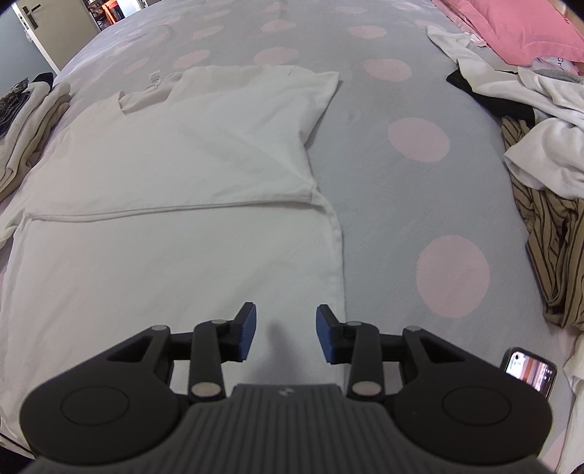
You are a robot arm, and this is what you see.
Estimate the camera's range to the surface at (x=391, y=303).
approximately 20.0 centimeters
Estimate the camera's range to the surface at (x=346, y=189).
approximately 24.3 centimeters
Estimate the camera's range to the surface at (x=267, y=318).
approximately 20.8 centimeters
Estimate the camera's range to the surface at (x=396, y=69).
approximately 31.4 centimeters
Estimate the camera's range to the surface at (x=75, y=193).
approximately 29.8 centimeters
